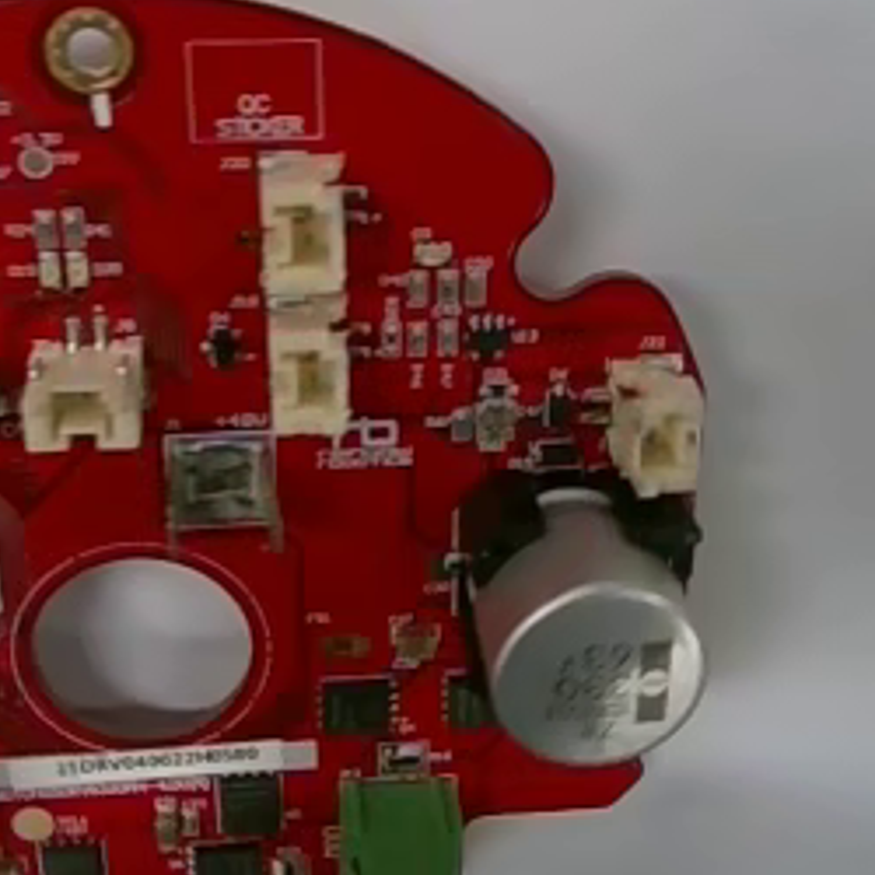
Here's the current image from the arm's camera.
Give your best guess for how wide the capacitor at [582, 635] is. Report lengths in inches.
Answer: 0.6 inches
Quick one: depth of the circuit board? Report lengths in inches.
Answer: 4.0 inches
